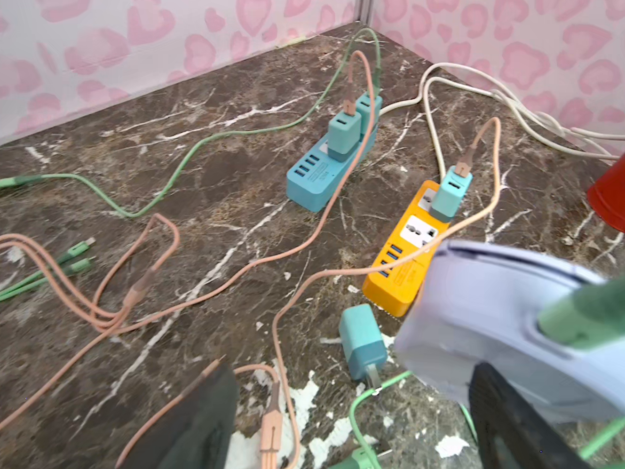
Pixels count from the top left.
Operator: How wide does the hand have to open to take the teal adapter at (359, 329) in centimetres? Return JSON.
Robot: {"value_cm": 3.3}
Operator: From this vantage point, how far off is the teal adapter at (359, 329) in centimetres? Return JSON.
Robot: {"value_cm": 26.0}
